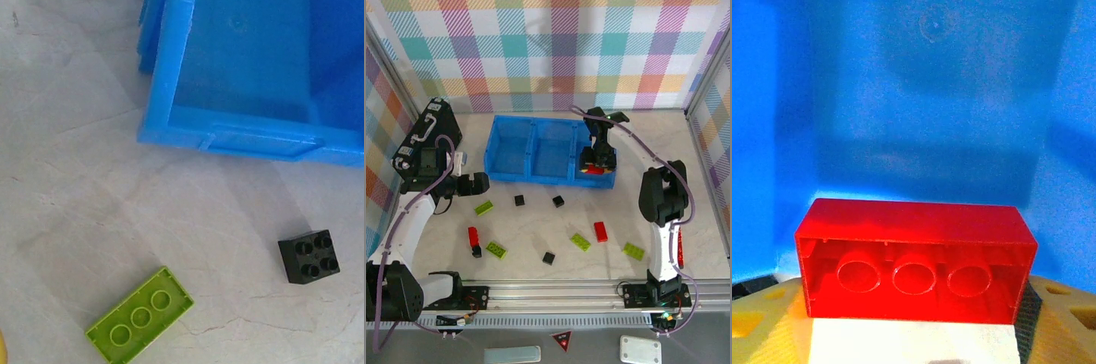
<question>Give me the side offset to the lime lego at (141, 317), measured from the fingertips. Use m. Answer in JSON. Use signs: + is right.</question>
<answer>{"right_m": -0.027}</answer>
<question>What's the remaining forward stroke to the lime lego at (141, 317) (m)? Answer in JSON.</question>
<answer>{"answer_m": 0.105}</answer>
